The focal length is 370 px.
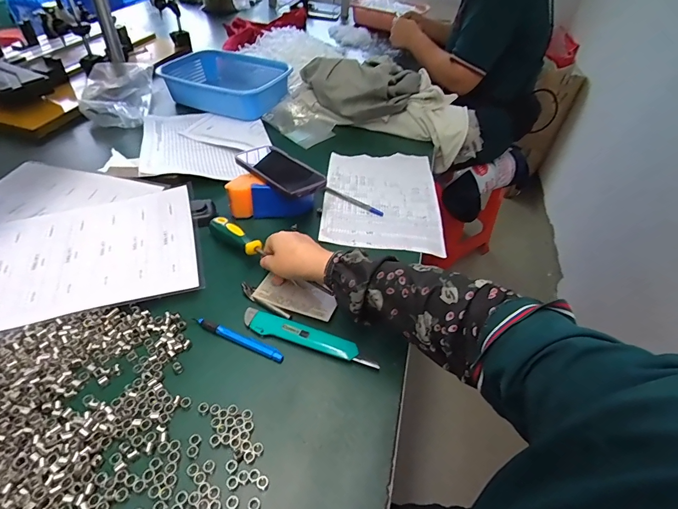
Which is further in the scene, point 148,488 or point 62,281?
point 62,281

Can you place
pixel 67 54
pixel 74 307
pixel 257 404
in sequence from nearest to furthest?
pixel 257 404
pixel 74 307
pixel 67 54

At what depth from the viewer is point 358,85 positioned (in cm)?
82.0

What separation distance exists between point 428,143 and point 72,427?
80.9 cm

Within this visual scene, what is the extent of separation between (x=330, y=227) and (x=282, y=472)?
367mm

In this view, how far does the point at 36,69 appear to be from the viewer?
33.94 inches

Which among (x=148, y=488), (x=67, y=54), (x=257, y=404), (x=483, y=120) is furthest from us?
(x=483, y=120)

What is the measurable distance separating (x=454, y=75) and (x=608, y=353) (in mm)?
1088

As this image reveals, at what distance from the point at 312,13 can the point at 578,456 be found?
210.5cm

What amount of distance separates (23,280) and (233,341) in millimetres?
291

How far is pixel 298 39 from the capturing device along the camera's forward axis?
1185 millimetres

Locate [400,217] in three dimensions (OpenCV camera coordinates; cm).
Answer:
(10.9, -6.5, 64.7)

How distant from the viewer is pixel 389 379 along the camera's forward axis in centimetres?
42.5

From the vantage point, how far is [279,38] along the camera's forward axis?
47.46 inches

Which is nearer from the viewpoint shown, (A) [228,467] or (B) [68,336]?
(A) [228,467]

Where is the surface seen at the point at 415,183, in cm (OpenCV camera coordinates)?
(15.2, -14.2, 72.8)

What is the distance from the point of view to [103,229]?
0.54 meters

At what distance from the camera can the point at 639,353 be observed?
0.23m

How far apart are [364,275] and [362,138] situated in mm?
580

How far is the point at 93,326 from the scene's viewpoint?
1.433ft

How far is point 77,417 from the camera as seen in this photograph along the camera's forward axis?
0.37 meters

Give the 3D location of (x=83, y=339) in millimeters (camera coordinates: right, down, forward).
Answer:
(-297, 99, 425)

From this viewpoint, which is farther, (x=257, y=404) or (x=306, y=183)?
(x=306, y=183)
